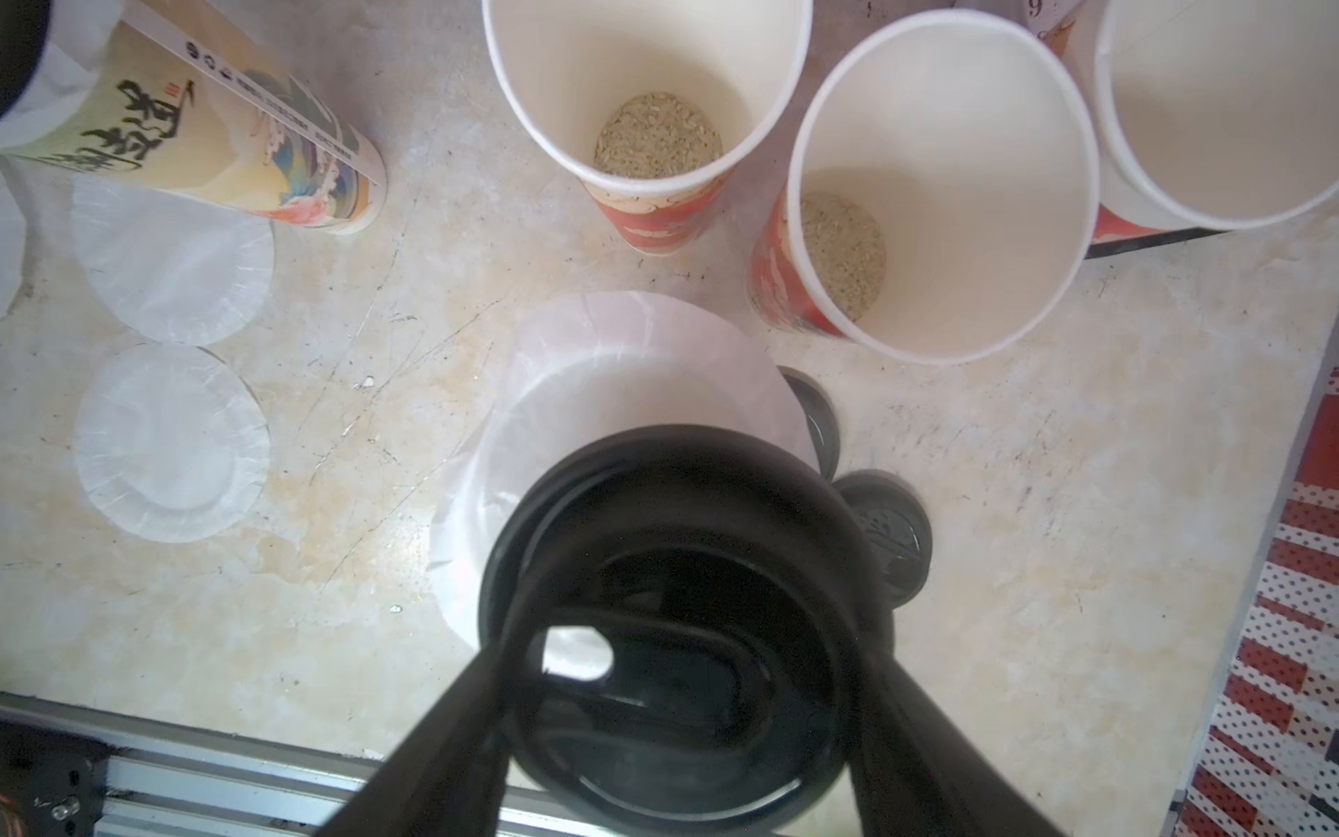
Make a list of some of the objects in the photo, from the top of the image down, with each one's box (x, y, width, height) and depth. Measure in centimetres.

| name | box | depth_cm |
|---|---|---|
| white paper plate | [72, 176, 202, 169] | 28.8 |
| white paper plate | [427, 292, 391, 385] | 13.3 |
| white paper plate | [74, 345, 196, 198] | 29.9 |
| black plastic lid | [778, 367, 62, 112] | 29.9 |
| black plastic lid | [480, 425, 411, 409] | 8.7 |
| black plastic lid | [833, 471, 99, 137] | 30.0 |

